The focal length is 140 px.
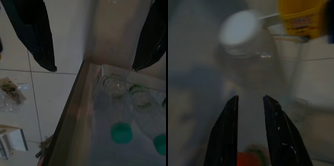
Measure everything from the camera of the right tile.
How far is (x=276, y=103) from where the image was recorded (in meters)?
0.094

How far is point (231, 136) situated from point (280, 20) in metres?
1.090

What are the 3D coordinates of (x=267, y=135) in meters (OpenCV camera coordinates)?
(0.011, 0.034, 0.090)

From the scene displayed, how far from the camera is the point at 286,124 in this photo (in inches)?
3.08

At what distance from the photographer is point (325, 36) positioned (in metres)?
0.930

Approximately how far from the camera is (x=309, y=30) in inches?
35.27

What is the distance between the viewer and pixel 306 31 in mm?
907

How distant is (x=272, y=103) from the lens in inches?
3.70

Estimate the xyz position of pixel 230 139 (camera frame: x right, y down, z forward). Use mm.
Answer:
(-11, 28, 69)

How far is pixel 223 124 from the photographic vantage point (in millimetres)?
75

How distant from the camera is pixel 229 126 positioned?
0.075m

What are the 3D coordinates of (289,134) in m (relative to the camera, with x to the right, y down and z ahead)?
(0.020, 0.027, 0.073)

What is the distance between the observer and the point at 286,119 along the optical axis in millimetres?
81
